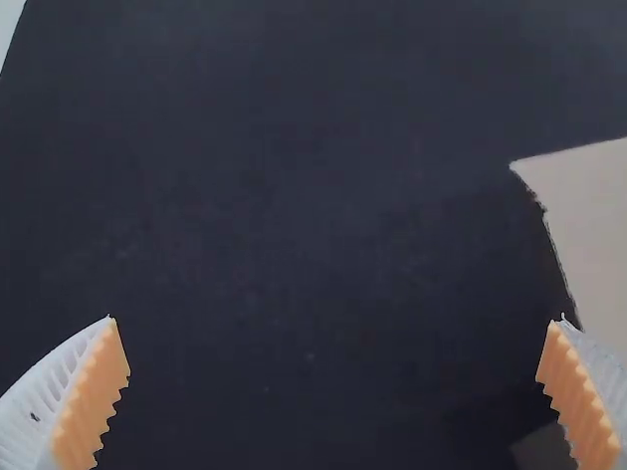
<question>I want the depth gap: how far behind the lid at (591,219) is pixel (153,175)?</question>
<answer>Depth-wise, pixel (153,175) exceeds the lid at (591,219) by 6.9 in.</answer>
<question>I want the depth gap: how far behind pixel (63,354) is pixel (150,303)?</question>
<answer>Depth-wise, pixel (150,303) exceeds pixel (63,354) by 10.1 in.</answer>
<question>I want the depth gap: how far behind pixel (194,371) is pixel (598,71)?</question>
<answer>Depth-wise, pixel (598,71) exceeds pixel (194,371) by 6.2 in.</answer>
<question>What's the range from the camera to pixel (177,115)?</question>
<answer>In camera coordinates, pixel (177,115) has a depth of 18.3 in.</answer>
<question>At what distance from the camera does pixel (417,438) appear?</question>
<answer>Along the camera's viewing axis, pixel (417,438) is 12.4 in out.</answer>
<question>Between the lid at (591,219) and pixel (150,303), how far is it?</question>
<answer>A string stretched from pixel (150,303) to the lid at (591,219) would measure 11.4 in.</answer>
